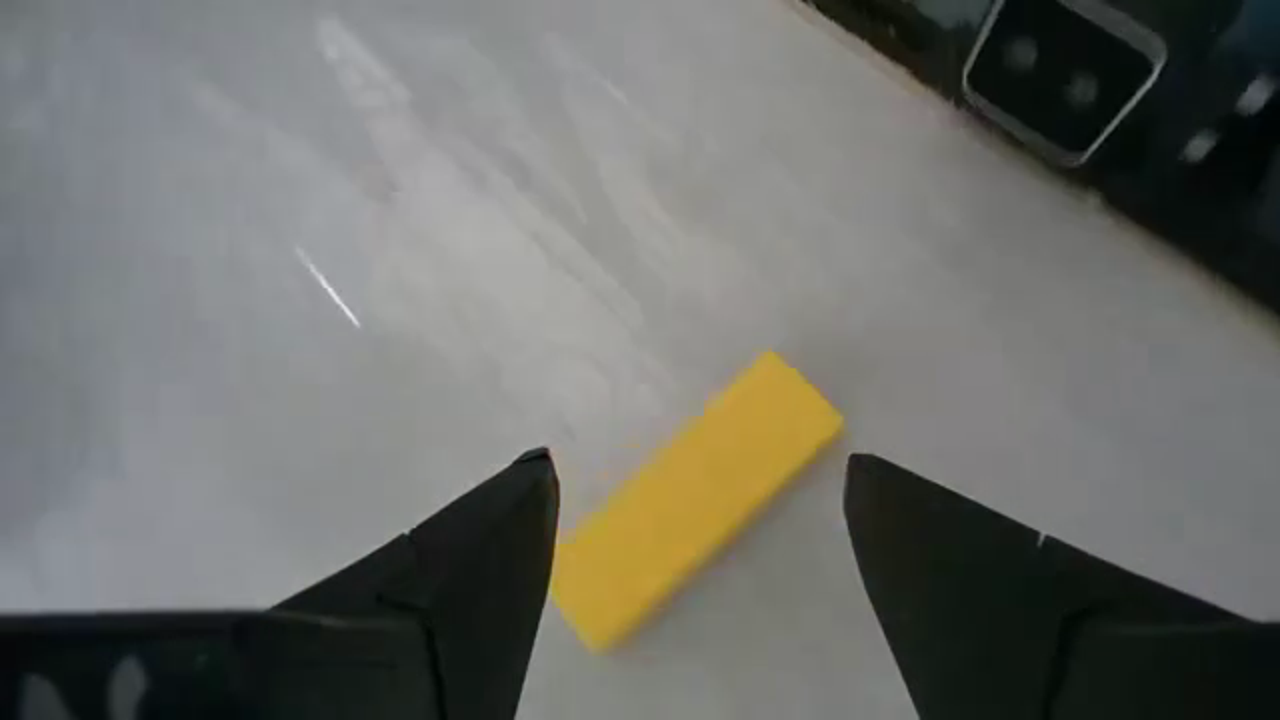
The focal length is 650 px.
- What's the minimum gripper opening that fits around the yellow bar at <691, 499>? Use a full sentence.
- The yellow bar at <691, 499> is roughly 0.032 metres across.
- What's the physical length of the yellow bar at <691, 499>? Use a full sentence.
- The overall length of the yellow bar at <691, 499> works out to 0.098 metres.
